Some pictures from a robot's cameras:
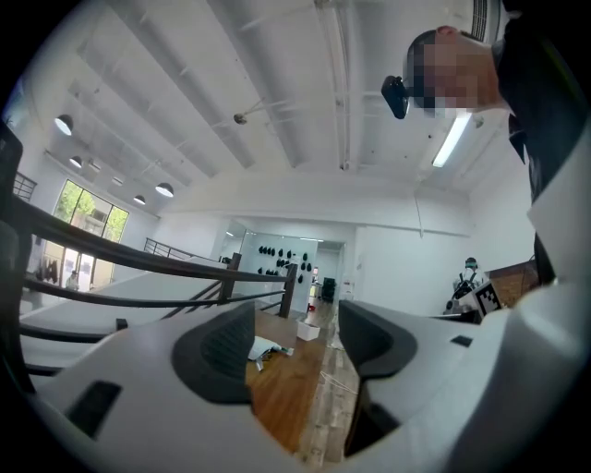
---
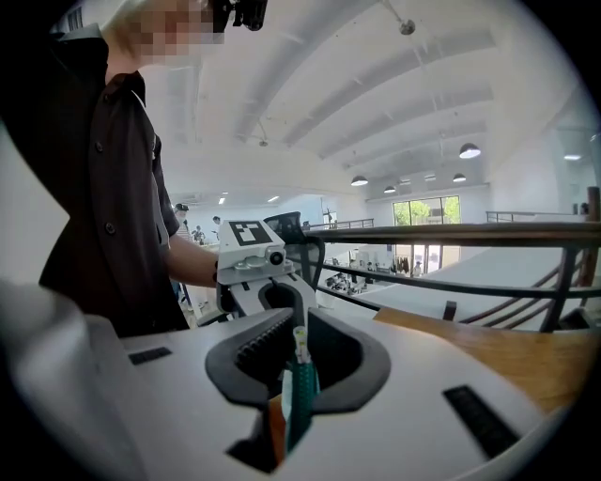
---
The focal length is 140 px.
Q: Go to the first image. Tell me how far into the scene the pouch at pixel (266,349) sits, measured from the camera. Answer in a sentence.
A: The range from the camera to the pouch at pixel (266,349) is 0.43 meters.
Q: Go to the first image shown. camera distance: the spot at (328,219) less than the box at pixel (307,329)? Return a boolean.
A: False
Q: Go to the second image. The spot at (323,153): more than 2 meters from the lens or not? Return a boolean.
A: True
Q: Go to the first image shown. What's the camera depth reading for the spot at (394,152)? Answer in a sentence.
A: The estimated depth of the spot at (394,152) from the camera is 2.11 meters.
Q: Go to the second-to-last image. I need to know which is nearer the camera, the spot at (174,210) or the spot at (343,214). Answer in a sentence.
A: Depth-wise, of the spot at (174,210) and the spot at (343,214), the nearer is the spot at (343,214).
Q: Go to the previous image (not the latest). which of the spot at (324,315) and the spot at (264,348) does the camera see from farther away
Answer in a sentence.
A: Seen from the camera, of the spot at (324,315) and the spot at (264,348) the further one is the spot at (324,315).
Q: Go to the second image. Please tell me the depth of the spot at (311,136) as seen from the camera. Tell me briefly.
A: The spot at (311,136) sits 3.77 meters from the camera.
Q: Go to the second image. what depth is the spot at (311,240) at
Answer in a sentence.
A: The picture puts the spot at (311,240) at a depth of 0.72 meters.
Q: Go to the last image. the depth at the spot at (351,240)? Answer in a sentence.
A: The spot at (351,240) lies at roughly 0.69 meters from the camera.
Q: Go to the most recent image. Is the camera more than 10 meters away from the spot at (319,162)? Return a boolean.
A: False
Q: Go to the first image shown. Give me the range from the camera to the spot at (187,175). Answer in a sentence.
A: The spot at (187,175) lies at roughly 4.03 meters from the camera.
